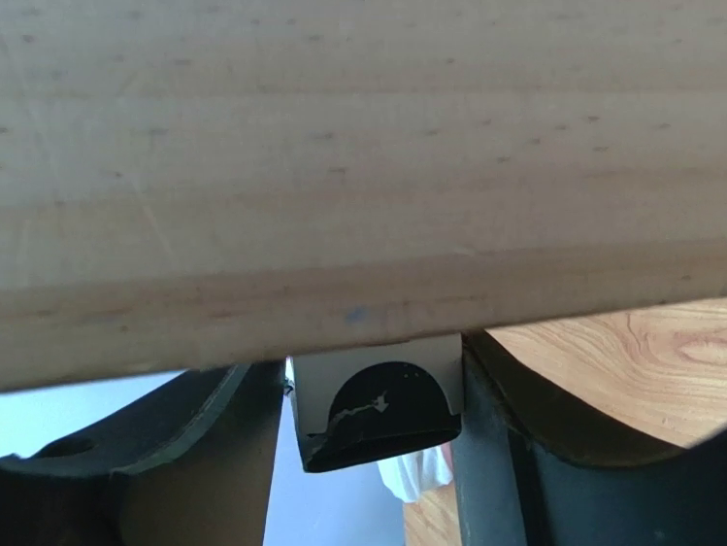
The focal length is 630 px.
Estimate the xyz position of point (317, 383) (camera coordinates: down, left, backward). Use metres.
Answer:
(0.020, 0.008, -0.115)

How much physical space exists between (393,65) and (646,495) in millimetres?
39

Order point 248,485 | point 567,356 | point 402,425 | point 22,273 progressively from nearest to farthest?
point 22,273
point 248,485
point 402,425
point 567,356

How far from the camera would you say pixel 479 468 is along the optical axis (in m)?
0.09

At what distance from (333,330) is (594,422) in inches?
1.77

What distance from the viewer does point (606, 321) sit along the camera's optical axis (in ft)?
1.39

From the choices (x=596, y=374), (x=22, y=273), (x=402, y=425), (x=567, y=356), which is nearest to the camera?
(x=22, y=273)

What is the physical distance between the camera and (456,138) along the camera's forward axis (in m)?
0.06

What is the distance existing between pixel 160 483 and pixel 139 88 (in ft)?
0.12

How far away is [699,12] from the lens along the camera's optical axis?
0.206 ft

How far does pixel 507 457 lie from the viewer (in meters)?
0.07

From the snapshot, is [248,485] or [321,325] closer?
[321,325]

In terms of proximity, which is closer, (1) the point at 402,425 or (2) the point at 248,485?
(2) the point at 248,485

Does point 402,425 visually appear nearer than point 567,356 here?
Yes

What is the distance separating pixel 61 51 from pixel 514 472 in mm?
58

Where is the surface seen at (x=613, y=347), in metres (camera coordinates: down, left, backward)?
(0.049, -0.167, -0.419)

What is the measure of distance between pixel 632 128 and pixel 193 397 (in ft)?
0.22

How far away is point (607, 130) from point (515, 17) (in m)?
0.01

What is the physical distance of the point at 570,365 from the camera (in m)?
0.47

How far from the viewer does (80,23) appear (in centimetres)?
4.8

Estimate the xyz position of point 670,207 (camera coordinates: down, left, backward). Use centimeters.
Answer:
(-0.6, -3.0, -6.0)

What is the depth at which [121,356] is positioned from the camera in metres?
0.05

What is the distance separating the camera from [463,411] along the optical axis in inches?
3.92
